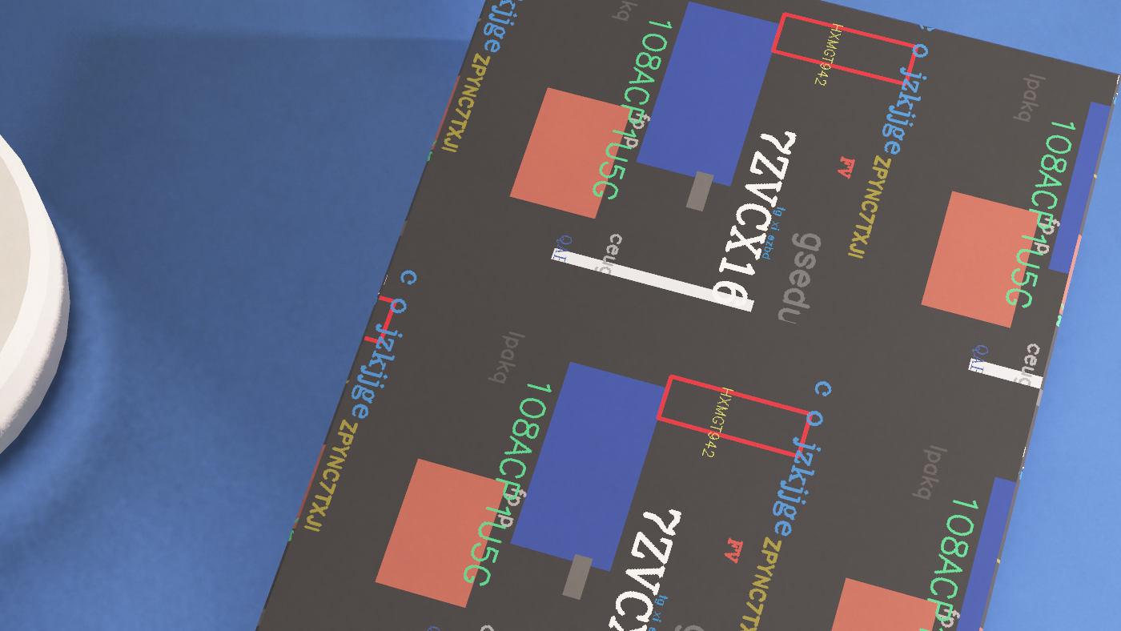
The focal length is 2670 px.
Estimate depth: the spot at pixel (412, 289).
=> 643 mm
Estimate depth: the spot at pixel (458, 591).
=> 611 mm
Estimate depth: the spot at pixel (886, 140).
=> 656 mm
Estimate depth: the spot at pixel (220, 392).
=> 699 mm
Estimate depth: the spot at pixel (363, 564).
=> 615 mm
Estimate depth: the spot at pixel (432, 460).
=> 625 mm
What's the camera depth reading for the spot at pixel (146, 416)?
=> 697 mm
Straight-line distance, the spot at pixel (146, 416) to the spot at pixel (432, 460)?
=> 107 mm
